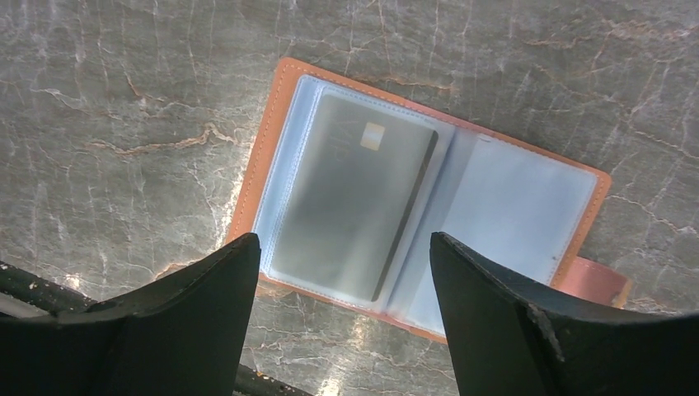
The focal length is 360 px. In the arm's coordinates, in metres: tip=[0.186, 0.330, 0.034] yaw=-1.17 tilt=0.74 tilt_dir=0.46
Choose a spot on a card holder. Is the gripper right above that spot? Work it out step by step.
Card holder: at (374, 172)
Spot straight below the gripper: (347, 229)
Offset right in the picture ≈ 0.012 m
Offset up in the picture ≈ 0.026 m
Picture right, in the arm's axes = (cos(yaw), sin(yaw)) = (cos(-1.17), sin(-1.17)) = (0.390, -0.921)
Picture up, in the arm's axes = (-sin(yaw), cos(yaw)) = (0.921, 0.390)
Move = offset right * picture right + offset up * picture up = 0.012 * (0.390, -0.921) + 0.026 * (0.921, 0.390) = (0.029, -0.001) m
New position = tip + move = (0.186, 0.330) + (0.029, -0.001) = (0.215, 0.329) m
Length of the move = sqrt(0.029^2 + (-0.001)^2) = 0.029 m
Lined up (within 0.02 m)? 0.029 >= 0.02, so no
